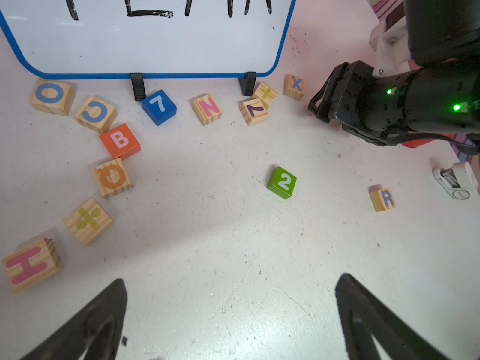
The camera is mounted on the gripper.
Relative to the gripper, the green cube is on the right.
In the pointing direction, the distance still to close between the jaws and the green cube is 166 millimeters.
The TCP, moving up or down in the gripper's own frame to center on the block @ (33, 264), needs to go 48 millimeters down.
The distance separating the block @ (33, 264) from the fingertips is 173 millimeters.
